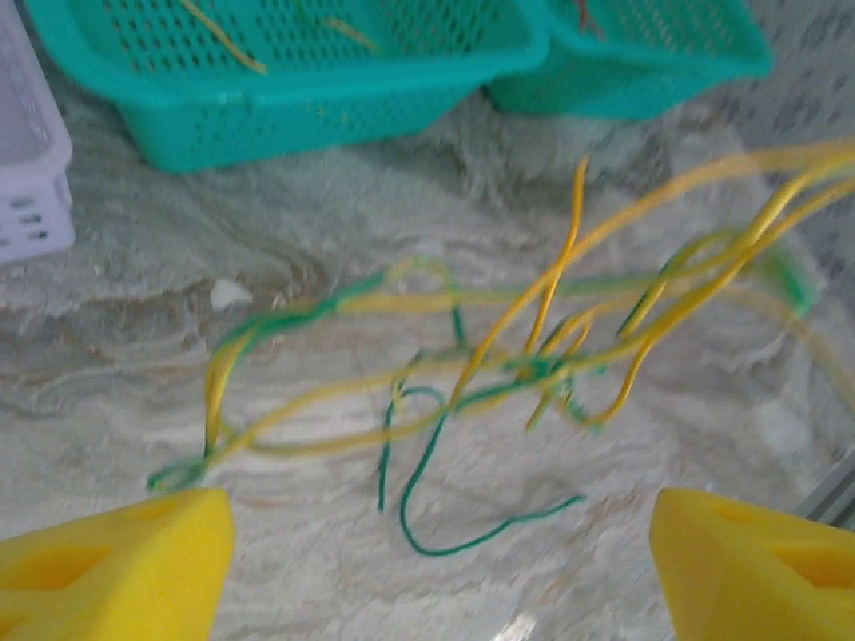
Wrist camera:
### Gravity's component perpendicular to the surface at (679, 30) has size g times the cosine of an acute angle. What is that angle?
about 79°

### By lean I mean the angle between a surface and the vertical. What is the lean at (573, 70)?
about 20°

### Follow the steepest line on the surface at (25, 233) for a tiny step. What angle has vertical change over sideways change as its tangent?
about 84°

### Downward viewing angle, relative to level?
about 58°

